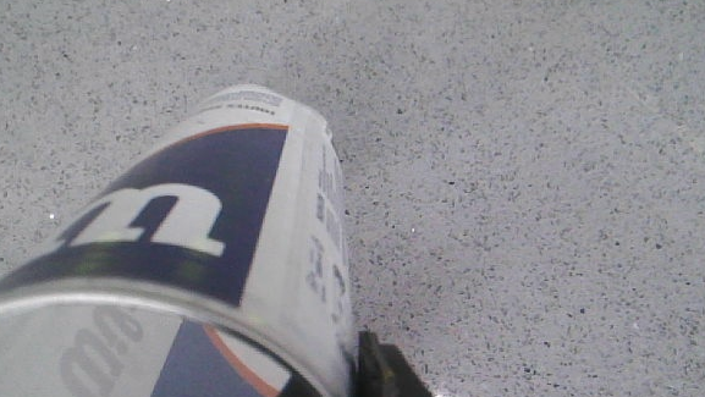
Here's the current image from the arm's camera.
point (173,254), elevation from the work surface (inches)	8.3
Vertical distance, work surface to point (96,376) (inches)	6.0
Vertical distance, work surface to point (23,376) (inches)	6.6
